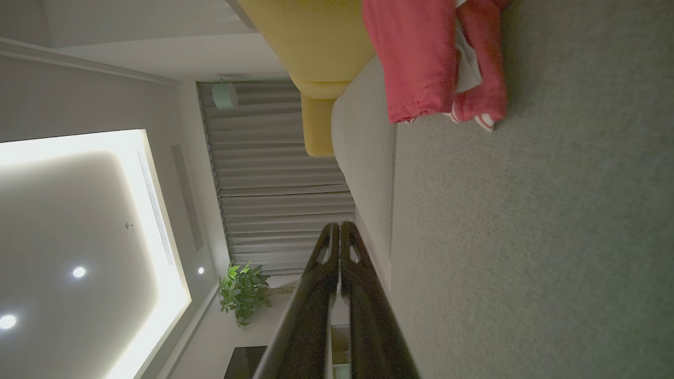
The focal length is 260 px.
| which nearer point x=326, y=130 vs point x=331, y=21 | Point x=331, y=21 |
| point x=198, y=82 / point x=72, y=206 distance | 2.19 metres |
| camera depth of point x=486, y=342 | 0.18 metres |
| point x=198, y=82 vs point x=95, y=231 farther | Point x=198, y=82 |
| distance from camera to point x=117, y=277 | 2.41 metres |
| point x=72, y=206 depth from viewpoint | 1.96 metres |
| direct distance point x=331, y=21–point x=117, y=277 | 2.99 metres |
